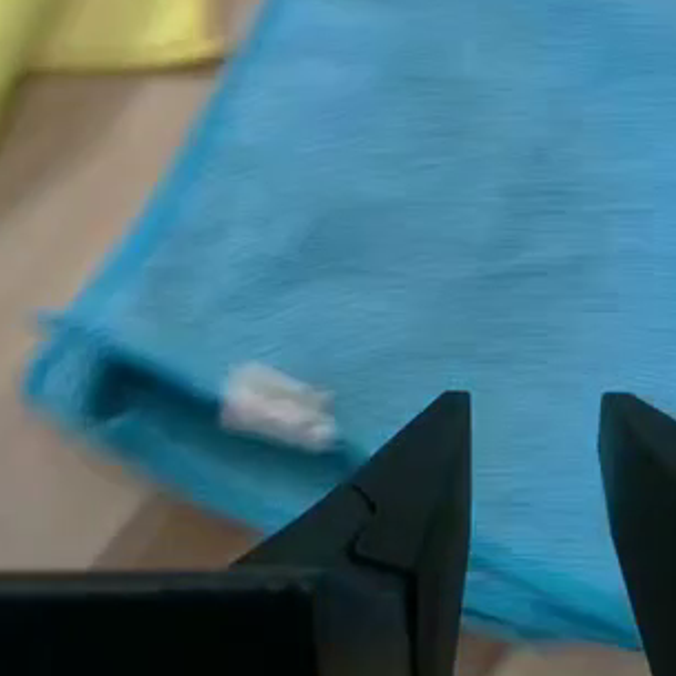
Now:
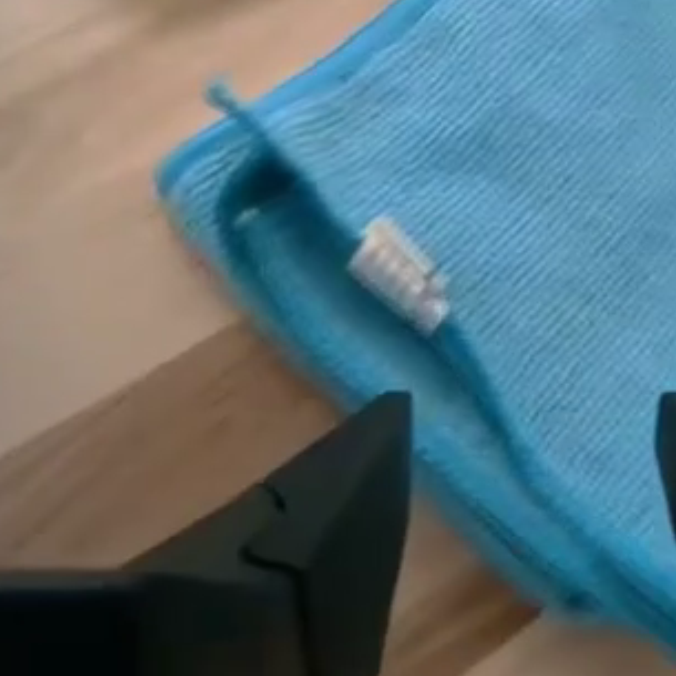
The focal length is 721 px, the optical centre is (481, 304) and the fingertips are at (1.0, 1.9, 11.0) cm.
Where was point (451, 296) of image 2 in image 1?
[332, 412]
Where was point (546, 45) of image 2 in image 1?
[344, 128]
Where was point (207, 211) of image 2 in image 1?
[78, 417]
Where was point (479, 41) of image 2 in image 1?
[280, 147]
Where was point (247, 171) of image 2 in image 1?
[98, 373]
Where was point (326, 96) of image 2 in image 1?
[149, 261]
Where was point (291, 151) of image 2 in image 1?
[133, 337]
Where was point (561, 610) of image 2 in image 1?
[523, 642]
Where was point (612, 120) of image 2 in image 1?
[430, 179]
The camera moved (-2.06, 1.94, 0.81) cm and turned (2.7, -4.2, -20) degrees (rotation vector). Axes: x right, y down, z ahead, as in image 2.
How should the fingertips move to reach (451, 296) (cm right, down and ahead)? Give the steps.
In image 1: (332, 412)
Lens distortion: small
Corrected for the turn = (332, 412) rotated by (-2.7, 4.2, 20) degrees = (351, 396)
Disparity in x = 351 - 451 = -100 px
Pixels from centre = 351 - 481 = -130 px
Depth = (focal length * move right - pixels from centre * move ahead) / disparity = (721 * (-2.06) - (-130) * 0.81) / (-100) = (-1485.26 - (-105.3)) / (-100) = -1379.96 / (-100) = 13.8 cm
Right of the camera = (x - centre x) * depth / focal length = (451 - 481) * 13.8 / 721 = -0.6 cm
Down from the camera = (y - centre y) * depth / focal length = (296 - 304) * 13.8 / 721 = -0.2 cm
Offset = (right, down, depth) - fingertips = (-0.6, -0.2, 13.8) - (1.0, 1.9, 11.0) = (-1.6, -2.1, 2.8) cm
Would the fingertips close on that exact spot? no
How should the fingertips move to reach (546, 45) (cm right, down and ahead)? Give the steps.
In image 1: (344, 128)
Lens distortion: small
Corrected for the turn = (344, 128) rotated by (-2.7, 4.2, 20) degrees = (459, 138)
Disparity in y = 138 - 45 = 93 px
Pixels from centre = 138 - 304 = -166 px
Depth = (focal length * move down - pixels from centre * move ahead) / disparity = (721 * 1.94 - (-166) * 0.81) / 93 = (1398.74 - (-134.46)) / 93 = 1533.2 / 93 = 16.5 cm
Right of the camera = (x - centre x) * depth / focal length = (546 - 481) * 16.5 / 721 = 1.5 cm
Down from the camera = (y - centre y) * depth / focal length = (45 - 304) * 16.5 / 721 = -5.9 cm
Offset = (right, down, depth) - fingertips = (1.5, -5.9, 16.5) - (1.0, 1.9, 11.0) = (0.5, -7.8, 5.5) cm
Would the fingertips close on that exact spot? no
